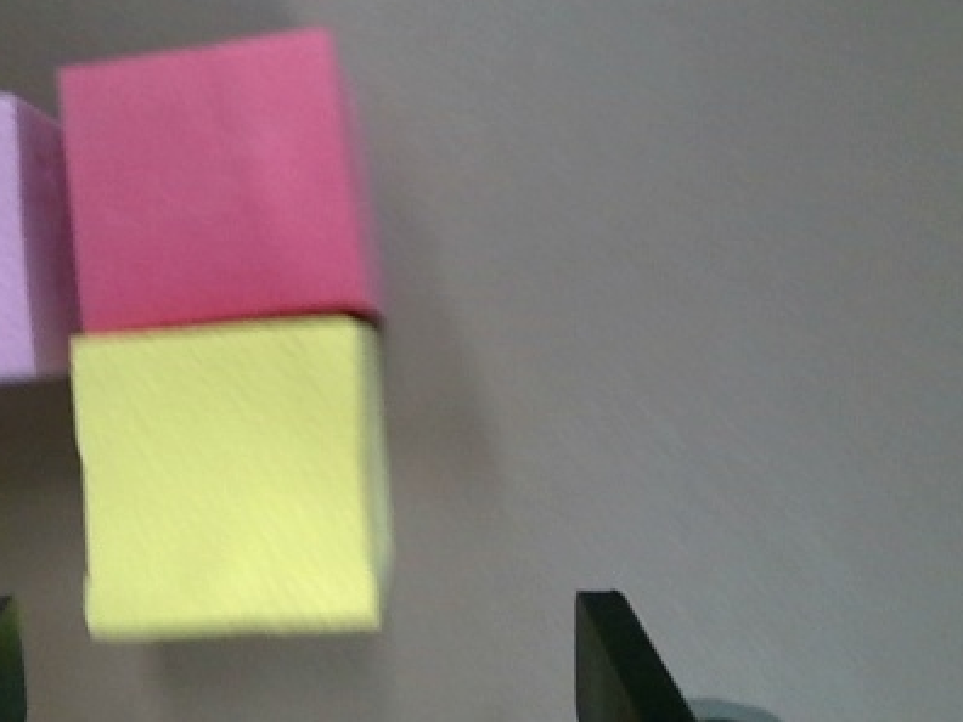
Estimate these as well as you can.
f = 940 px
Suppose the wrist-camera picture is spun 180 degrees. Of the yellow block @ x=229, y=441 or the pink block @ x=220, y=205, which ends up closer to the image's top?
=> The yellow block
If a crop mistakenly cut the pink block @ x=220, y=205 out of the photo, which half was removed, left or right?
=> Left
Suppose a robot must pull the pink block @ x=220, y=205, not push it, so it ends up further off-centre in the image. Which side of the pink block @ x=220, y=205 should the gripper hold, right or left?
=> Left
